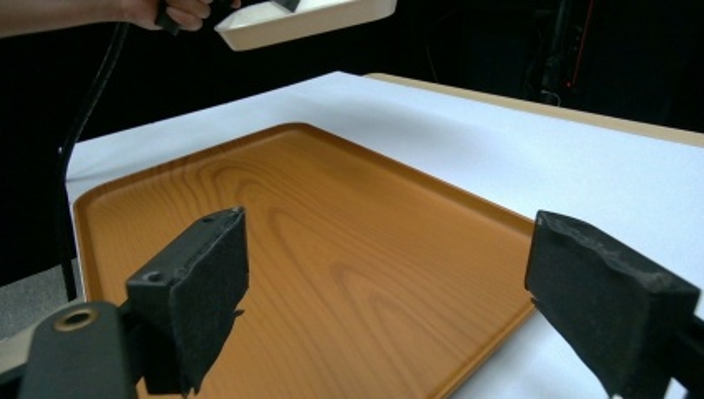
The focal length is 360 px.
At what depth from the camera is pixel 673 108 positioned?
116.3 centimetres

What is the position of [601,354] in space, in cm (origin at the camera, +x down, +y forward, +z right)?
(3.1, 7.2, 5.1)

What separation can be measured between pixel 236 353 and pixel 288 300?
4.4 centimetres

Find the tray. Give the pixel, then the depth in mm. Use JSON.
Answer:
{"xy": [316, 241], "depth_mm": 278}

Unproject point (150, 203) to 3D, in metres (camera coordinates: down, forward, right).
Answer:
(0.004, 0.354, -0.198)

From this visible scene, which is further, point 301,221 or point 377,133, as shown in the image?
point 377,133

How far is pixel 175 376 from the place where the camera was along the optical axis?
66mm

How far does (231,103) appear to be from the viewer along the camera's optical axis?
0.638m

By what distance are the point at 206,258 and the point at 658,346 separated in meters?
0.084

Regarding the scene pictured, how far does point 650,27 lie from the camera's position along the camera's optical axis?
1166mm

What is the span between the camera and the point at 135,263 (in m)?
0.278

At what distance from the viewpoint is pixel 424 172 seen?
363mm

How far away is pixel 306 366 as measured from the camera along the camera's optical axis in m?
0.191

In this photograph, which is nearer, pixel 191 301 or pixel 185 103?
pixel 191 301

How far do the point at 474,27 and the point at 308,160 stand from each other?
4.209 ft

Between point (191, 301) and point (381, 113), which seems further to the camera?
point (381, 113)

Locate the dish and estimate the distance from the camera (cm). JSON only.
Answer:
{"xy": [299, 19], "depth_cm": 29.4}

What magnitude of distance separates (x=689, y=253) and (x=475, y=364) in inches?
7.15

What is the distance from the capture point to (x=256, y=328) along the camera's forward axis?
215mm
